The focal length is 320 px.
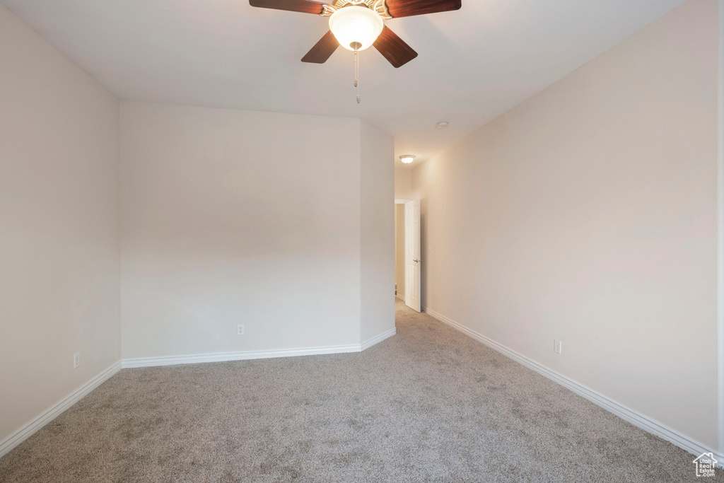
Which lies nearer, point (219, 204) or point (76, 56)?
point (76, 56)

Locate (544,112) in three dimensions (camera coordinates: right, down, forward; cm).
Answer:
(170, -120, 297)

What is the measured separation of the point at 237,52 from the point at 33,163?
1600mm

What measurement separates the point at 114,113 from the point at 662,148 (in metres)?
4.52

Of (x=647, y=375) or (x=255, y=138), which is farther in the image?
(x=255, y=138)

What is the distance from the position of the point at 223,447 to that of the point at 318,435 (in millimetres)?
583

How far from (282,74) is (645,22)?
2593 millimetres

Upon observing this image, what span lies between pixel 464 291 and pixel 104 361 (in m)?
4.03

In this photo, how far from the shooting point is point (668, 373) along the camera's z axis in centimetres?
202

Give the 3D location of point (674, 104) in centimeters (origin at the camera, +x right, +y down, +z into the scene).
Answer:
(193, -85, 197)

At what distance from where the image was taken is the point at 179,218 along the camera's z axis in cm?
330

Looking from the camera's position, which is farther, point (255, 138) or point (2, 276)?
point (255, 138)

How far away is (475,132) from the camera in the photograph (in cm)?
407

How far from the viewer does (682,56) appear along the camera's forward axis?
1934mm

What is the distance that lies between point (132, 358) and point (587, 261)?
14.1ft

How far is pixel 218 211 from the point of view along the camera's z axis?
133 inches

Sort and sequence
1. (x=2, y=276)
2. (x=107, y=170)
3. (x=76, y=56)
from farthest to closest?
(x=107, y=170), (x=76, y=56), (x=2, y=276)

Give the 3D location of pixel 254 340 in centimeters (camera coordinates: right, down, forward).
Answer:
(-117, 108, 348)

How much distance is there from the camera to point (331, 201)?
3.64 meters

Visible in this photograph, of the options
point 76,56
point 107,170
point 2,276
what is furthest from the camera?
point 107,170

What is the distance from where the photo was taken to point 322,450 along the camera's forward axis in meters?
1.93

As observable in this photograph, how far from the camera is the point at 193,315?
11.0 feet

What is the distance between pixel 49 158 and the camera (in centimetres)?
233
